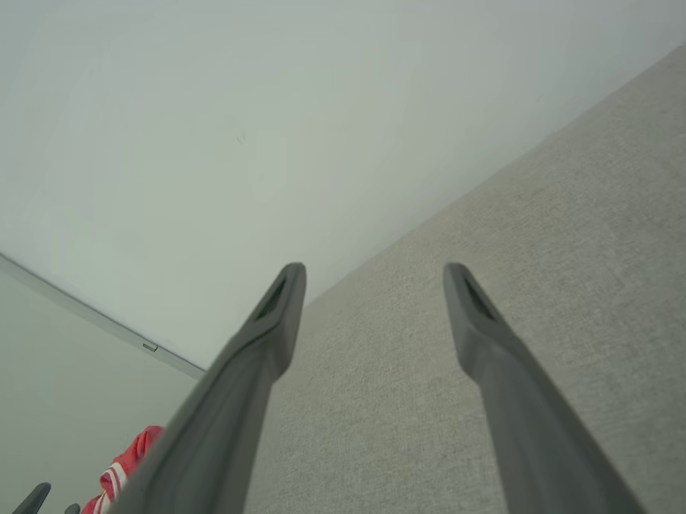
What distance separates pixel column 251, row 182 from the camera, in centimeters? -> 64.6 cm
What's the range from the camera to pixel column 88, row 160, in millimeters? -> 681 mm
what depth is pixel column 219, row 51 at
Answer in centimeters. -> 52.8 cm
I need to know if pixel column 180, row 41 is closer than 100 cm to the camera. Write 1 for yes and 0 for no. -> 1
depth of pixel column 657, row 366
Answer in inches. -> 6.0 in
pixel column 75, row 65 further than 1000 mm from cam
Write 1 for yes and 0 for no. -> 0
